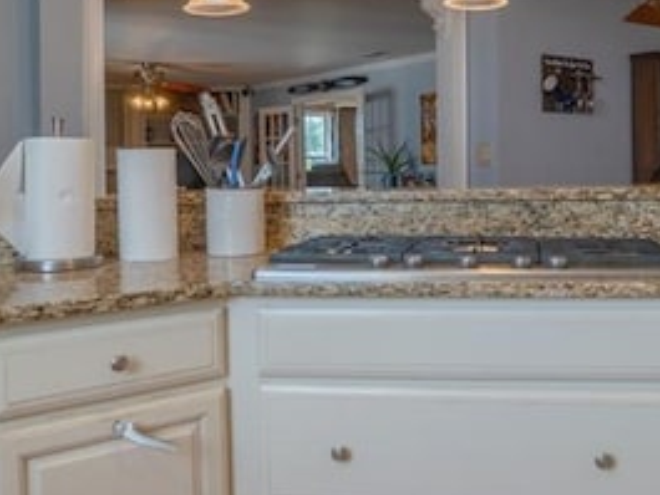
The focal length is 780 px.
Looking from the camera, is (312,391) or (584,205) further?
(584,205)

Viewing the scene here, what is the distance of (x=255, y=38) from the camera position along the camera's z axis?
715 cm

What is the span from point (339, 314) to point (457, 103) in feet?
8.36

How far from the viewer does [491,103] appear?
387 cm

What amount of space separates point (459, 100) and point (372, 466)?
2.64 m

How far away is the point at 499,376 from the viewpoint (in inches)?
61.4

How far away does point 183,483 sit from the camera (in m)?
1.68

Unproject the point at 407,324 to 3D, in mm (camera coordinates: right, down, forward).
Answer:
(163, 152, 1593)

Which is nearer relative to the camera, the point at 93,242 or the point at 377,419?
the point at 377,419

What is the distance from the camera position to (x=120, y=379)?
1600 millimetres

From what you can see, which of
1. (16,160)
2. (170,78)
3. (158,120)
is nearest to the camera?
(16,160)

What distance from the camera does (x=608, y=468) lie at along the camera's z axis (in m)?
1.52

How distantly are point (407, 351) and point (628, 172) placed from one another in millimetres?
3298

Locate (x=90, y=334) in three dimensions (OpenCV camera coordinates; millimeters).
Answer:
(-423, 151, 1567)

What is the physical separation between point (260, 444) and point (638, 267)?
0.86m

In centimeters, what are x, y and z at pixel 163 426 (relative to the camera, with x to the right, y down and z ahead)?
(-31, 34, 165)

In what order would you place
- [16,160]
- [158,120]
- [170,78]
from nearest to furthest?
1. [16,160]
2. [170,78]
3. [158,120]

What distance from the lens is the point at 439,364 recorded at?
1.59 meters

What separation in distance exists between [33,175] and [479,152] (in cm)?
246

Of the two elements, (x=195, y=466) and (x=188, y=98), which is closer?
(x=195, y=466)

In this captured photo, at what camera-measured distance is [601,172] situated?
4294 mm

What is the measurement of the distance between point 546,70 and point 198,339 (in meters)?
2.96

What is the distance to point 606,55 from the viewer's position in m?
4.26
